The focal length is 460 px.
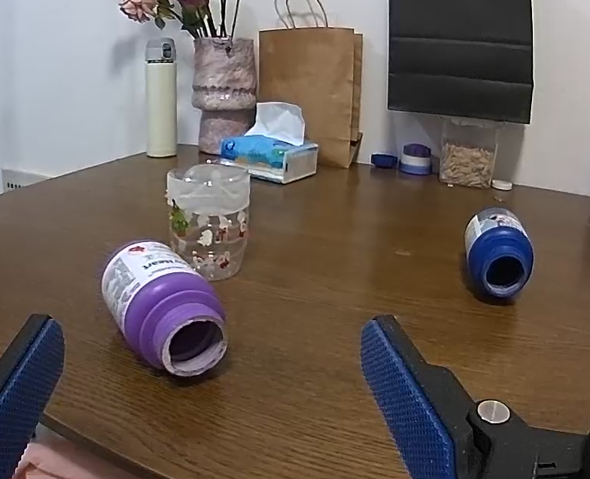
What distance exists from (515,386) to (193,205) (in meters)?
0.28

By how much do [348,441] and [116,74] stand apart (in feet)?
3.64

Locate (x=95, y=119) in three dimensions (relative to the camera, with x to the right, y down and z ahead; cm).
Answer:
(-53.6, -32.5, 114.3)

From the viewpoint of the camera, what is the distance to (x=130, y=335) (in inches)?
10.14

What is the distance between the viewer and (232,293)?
380 mm

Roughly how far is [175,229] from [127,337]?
14.1 centimetres

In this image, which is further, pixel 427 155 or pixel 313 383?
pixel 427 155

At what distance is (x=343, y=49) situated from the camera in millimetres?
818

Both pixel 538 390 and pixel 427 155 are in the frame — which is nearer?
pixel 538 390

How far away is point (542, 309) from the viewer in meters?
0.37

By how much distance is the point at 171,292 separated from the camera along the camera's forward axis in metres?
0.26

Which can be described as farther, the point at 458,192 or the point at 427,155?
the point at 427,155

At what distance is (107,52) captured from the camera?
106.0 cm

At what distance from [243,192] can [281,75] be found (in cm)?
56.6

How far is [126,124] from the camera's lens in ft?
3.65

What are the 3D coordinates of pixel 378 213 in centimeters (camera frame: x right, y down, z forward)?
(11.1, -3.2, 60.9)

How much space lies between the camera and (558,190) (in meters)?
0.81

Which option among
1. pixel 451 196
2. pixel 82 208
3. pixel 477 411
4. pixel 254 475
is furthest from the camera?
pixel 451 196

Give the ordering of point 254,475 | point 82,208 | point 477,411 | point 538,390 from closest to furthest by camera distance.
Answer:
point 477,411 → point 254,475 → point 538,390 → point 82,208

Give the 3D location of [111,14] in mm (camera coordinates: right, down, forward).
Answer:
(-458, -579, 1019)

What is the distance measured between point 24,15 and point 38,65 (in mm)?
180

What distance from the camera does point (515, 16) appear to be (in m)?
0.62
